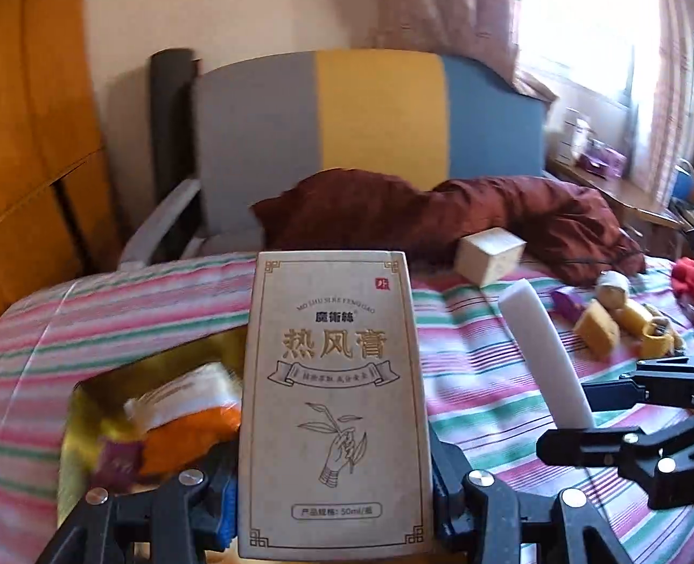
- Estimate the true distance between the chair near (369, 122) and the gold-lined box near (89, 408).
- Approx. 0.928 m.
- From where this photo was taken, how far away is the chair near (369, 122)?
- Approx. 0.883 m.
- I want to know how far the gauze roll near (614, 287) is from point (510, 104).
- Approx. 0.785 m.
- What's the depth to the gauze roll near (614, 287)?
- Approx. 0.373 m.
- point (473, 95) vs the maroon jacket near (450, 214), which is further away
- Point (473, 95).
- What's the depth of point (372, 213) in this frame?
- Approx. 0.433 m.
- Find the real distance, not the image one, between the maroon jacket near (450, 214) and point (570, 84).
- Approx. 1.368 m.
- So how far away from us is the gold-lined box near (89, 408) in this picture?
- Approx. 0.243 m.
